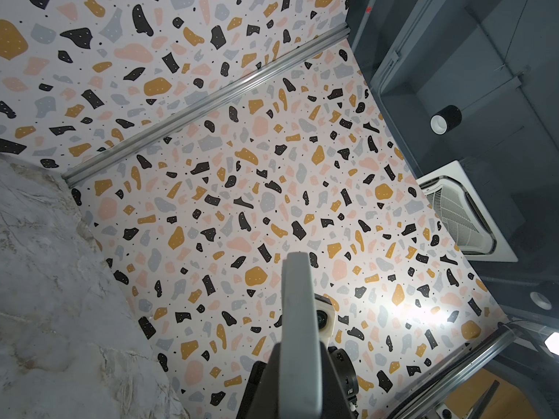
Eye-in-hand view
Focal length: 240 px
How far is pixel column 245, row 196 from me, looking through this camera?
[A] 1605 mm
[B] 778 mm
B
Quick one: pixel column 542, row 16 nearer the lens than pixel column 261, row 147?
[A] Yes
[B] No
B
What's the camera depth reading for pixel column 112, row 148?
[A] 348 mm
[B] 735 mm
B
the depth at pixel column 204, row 57?
[A] 357 mm
[B] 640 mm
B
Please determine how far apart pixel column 204, row 57 and pixel column 542, row 16 are.
[A] 397 mm
[B] 2499 mm
[C] 1354 mm
[D] 733 mm
B
depth from camera for pixel column 216, row 226
[A] 759 mm
[B] 1599 mm
[C] 361 mm
[D] 3365 mm
A
